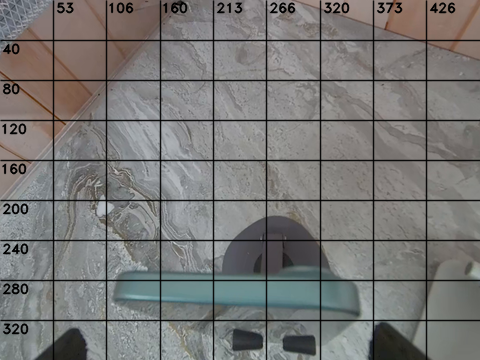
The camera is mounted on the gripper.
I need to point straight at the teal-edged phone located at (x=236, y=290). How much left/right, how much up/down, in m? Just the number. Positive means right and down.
(0.003, -0.030)

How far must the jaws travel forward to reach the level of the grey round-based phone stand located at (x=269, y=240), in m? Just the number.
0.121

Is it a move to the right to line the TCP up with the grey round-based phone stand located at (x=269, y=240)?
Yes.

